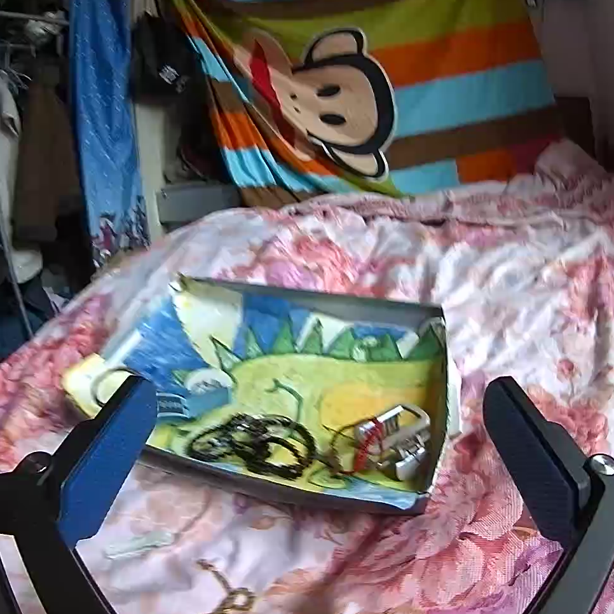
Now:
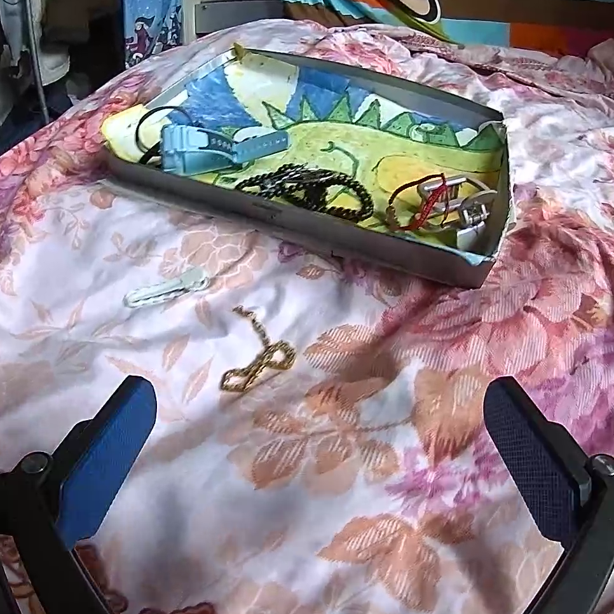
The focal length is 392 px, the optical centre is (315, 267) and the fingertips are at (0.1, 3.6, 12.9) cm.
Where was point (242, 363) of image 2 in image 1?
[209, 608]
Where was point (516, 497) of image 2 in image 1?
out of view
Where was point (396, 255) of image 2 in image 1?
[340, 502]
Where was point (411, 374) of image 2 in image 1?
out of view
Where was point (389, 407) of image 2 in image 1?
out of view
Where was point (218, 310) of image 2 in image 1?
[184, 563]
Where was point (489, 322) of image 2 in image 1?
[423, 558]
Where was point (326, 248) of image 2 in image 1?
[276, 498]
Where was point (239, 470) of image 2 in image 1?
out of view
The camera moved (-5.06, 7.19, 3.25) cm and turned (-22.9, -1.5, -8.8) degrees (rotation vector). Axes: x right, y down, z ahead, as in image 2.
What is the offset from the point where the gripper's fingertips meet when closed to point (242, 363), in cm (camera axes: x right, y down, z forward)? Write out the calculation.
Same point in image 1: (209, 608)
Lens distortion: too large to triangulate
Estimated depth ≈ 21.9 cm
Right of the camera ≈ -4.2 cm
Down from the camera ≈ 5.5 cm
Offset = (right, down, depth) - fingertips = (-4.2, 5.5, 21.9) - (0.1, 3.6, 12.9) = (-4.3, 1.9, 9.0) cm
Between the fingers? no
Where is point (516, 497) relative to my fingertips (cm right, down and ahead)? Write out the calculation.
Same point in image 1: out of view, so can't triangulate
Estimated depth ≈ 14.4 cm
Right of the camera ≈ 9.5 cm
Down from the camera ≈ 10.9 cm
Offset = (right, down, depth) - fingertips = (9.5, 10.9, 14.4) - (0.1, 3.6, 12.9) = (9.4, 7.3, 1.5) cm
Between the fingers? no
